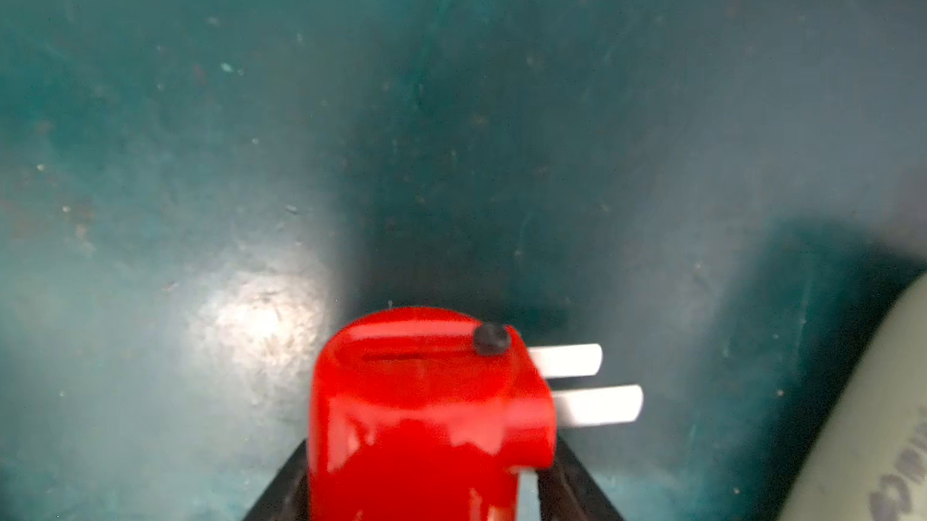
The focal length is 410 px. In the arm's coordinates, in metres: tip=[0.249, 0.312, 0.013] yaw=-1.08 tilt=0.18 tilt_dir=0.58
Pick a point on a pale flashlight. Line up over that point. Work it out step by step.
Pale flashlight: pixel (870, 470)
Where the gripper would land: (428, 461)
Gap right in the image ≈ 0.082 m
Gap up in the image ≈ 0.014 m (measured in the arm's xy plane; from this camera angle, the point appears below the landing spot)
Image right, in the arm's axes = (cos(yaw), sin(yaw)) = (cos(-1.08), sin(-1.08)) = (0.471, -0.882)
Image up, in the arm's axes = (-sin(yaw), cos(yaw)) = (0.882, 0.471)
Move = gap right · image right + gap up · image up = 0.082 · (0.471, -0.882) + 0.014 · (0.882, 0.471) = (0.051, -0.066) m
Target = tip + move = (0.249, 0.312) + (0.051, -0.066) = (0.300, 0.246) m
Length of the move = √(0.051² + (-0.066)²) = 0.083 m
Lined up to begin with (within 0.02 m)? 0.083 ≥ 0.02, so no
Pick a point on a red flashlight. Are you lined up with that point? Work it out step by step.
Red flashlight: pixel (410, 440)
Where the gripper would land: (428, 461)
Gap right in the image ≈ -0.002 m
Gap up in the image ≈ 0.027 m
Image right, in the arm's axes = (cos(yaw), sin(yaw)) = (cos(-1.08), sin(-1.08)) = (0.471, -0.882)
Image up, in the arm's axes = (-sin(yaw), cos(yaw)) = (0.882, 0.471)
Move = gap right · image right + gap up · image up = -0.002 · (0.471, -0.882) + 0.027 · (0.882, 0.471) = (0.023, 0.014) m
Target = tip + move = (0.249, 0.312) + (0.023, 0.014) = (0.272, 0.326) m
Length of the move = √(0.023² + 0.014²) = 0.027 m
Lined up (within 0.02 m)? 0.027 ≥ 0.02, so no
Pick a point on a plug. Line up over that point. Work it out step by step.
Plug: pixel (597, 407)
Where the gripper would land: (428, 461)
Gap right in the image ≈ 0.038 m
Gap up in the image ≈ 0.014 m
Image right, in the arm's axes = (cos(yaw), sin(yaw)) = (cos(-1.08), sin(-1.08)) = (0.471, -0.882)
Image up, in the arm's axes = (-sin(yaw), cos(yaw)) = (0.882, 0.471)
Move = gap right · image right + gap up · image up = 0.038 · (0.471, -0.882) + 0.014 · (0.882, 0.471) = (0.030, -0.027) m
Target = tip + move = (0.249, 0.312) + (0.030, -0.027) = (0.279, 0.285) m
Length of the move = √(0.030² + (-0.027)²) = 0.040 m
Lined up to begin with (within 0.02 m)? 0.040 ≥ 0.02, so no
